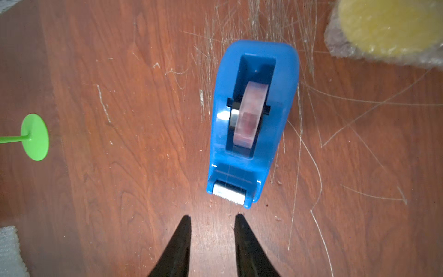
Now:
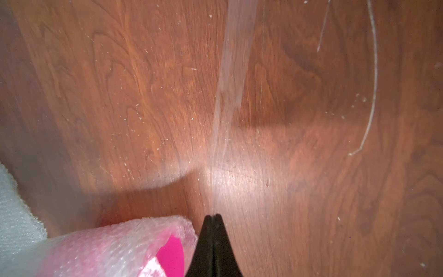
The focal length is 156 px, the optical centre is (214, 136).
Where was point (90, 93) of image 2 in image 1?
[113, 228]
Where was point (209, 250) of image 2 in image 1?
on the gripper
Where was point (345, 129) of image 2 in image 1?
out of view
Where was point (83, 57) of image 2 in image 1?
[113, 203]
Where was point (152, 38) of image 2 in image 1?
[166, 206]
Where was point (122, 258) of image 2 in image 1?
out of view
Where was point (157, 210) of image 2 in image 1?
out of view
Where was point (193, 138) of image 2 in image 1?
out of view
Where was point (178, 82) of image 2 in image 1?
hidden
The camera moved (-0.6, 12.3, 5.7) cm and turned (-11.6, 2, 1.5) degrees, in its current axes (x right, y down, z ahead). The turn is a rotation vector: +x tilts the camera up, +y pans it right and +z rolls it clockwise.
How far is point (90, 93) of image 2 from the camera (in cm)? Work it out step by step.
In image 1: (113, 228)
Lens distortion: small, but non-square pixels can throw off triangulation
Depth ≈ 17.4 cm
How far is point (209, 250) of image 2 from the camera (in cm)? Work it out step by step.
In image 1: it moves with the camera, so can't triangulate
Depth ≈ 7.4 cm
